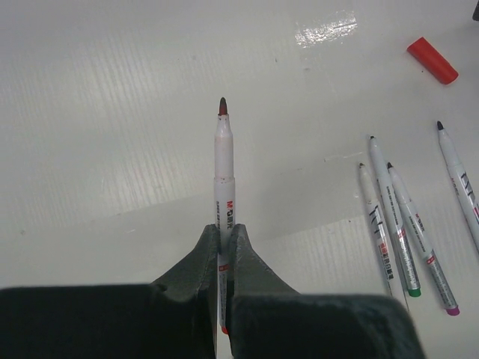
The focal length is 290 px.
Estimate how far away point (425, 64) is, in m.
0.215
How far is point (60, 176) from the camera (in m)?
0.217
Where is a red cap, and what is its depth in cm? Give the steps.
Position in the image: (420, 48)
Endpoints: (413, 42), (454, 80)
Apparent span = √((454 − 413)² + (80 − 42)²) = 56 px
True span ≈ 4.1 cm
Depth = focal length × true span ÷ apparent span = 290 × 4.1 ÷ 56 = 21.2 cm
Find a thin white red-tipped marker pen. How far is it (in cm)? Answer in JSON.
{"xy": [225, 190], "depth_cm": 12.8}
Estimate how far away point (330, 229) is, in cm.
22.5
